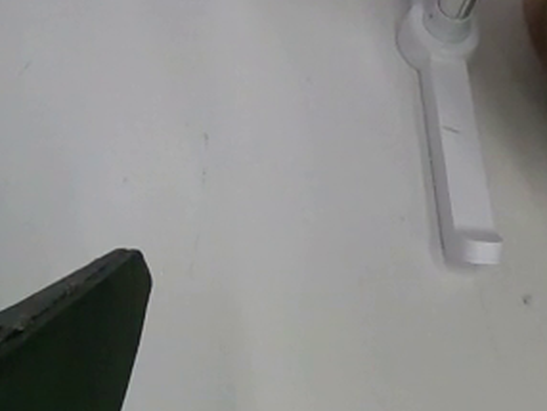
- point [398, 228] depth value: 46.1 centimeters
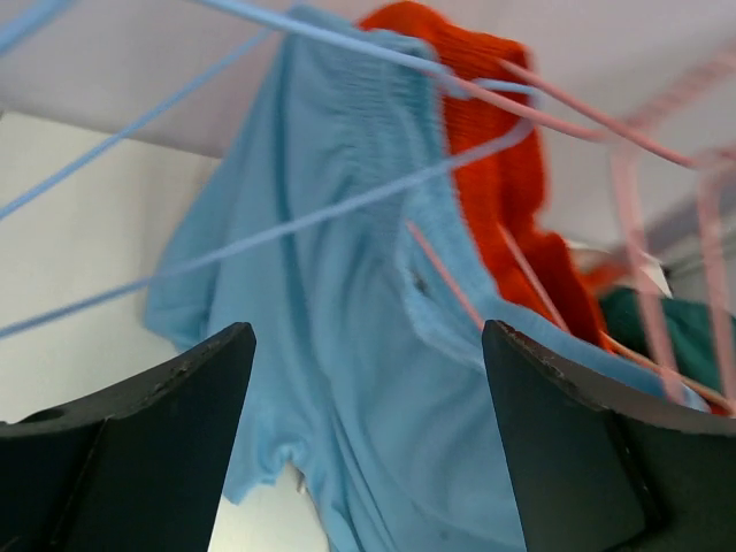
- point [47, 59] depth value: 46.5 centimeters
